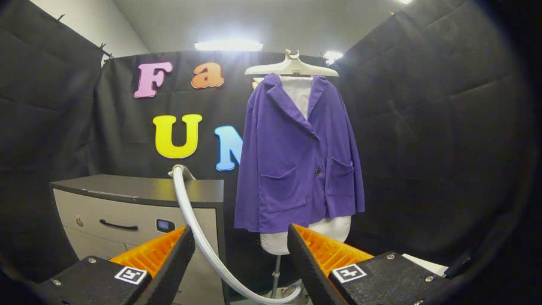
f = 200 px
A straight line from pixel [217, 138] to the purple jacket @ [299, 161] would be 70 cm long.
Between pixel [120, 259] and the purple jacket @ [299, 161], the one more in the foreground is pixel [120, 259].
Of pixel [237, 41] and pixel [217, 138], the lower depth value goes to pixel [217, 138].
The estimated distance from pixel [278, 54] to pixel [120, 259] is 168 cm.
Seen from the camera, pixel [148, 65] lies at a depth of 107 cm.
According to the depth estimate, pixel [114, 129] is 95 cm from the camera.
